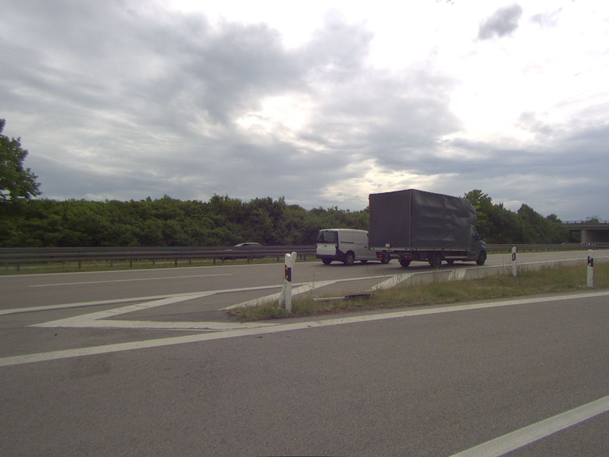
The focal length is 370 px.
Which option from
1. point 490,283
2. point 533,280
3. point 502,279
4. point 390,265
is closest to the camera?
point 490,283

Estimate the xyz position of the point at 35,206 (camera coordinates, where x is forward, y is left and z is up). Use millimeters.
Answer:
(32359, 23246, 1856)

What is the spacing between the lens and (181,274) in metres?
12.9

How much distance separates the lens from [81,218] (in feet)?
105

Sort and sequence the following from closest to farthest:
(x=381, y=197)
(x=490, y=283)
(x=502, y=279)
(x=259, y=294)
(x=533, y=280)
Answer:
(x=259, y=294)
(x=490, y=283)
(x=533, y=280)
(x=502, y=279)
(x=381, y=197)

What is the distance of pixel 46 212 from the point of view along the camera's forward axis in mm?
30293

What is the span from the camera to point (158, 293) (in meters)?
8.55

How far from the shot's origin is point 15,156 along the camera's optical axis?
103 feet

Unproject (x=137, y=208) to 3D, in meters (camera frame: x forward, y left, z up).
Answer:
(37.84, 16.92, 1.91)

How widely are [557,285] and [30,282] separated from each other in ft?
47.3

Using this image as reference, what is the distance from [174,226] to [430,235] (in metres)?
26.4

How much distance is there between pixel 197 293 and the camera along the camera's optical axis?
8.75m

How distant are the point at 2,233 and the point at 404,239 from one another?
99.0 ft

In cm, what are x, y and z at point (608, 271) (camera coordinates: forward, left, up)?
(1465, -1183, -161)

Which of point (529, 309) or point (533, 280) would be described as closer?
point (529, 309)

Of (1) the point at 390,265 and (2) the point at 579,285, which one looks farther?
(1) the point at 390,265

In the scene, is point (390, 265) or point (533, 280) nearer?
point (533, 280)

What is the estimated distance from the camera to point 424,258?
1827cm

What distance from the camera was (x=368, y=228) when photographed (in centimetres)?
1536

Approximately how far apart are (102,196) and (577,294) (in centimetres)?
3889

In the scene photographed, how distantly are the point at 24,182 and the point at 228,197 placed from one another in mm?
20847

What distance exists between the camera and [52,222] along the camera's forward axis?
31018 millimetres

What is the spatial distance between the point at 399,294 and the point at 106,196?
36.4m
